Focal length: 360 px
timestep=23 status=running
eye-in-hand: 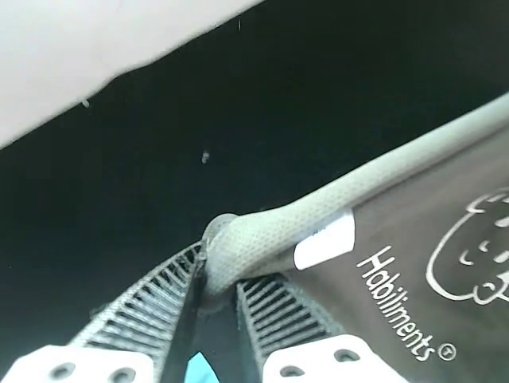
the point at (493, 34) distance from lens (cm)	27.3
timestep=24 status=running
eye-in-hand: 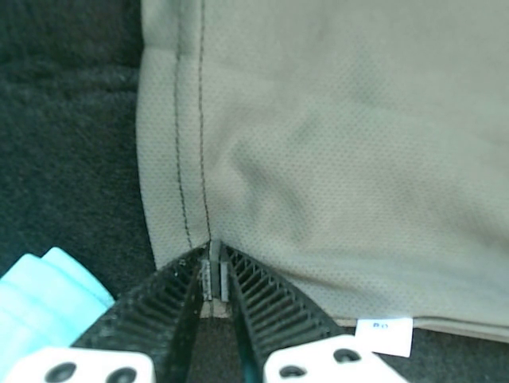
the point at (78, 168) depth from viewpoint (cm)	13.4
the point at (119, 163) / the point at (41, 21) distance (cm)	5.7
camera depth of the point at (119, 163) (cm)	13.3
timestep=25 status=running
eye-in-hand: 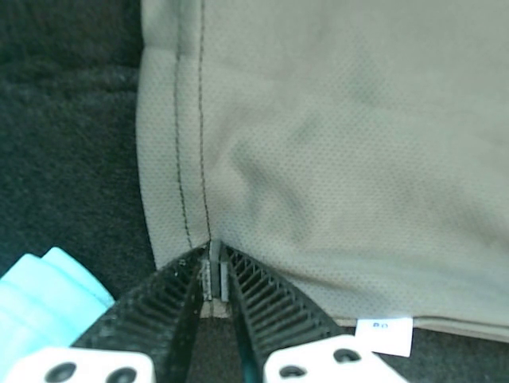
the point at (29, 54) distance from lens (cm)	13.3
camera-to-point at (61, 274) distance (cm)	13.0
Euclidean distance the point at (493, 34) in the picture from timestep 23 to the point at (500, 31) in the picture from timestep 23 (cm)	0.6
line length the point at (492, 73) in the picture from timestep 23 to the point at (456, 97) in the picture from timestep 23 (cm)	3.1
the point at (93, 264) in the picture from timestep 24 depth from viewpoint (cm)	13.8
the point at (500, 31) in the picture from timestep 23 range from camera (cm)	27.2
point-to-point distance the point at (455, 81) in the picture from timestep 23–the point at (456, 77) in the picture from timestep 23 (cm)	0.3
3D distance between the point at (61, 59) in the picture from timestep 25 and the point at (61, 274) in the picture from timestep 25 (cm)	7.8
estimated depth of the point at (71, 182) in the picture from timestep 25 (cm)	13.6
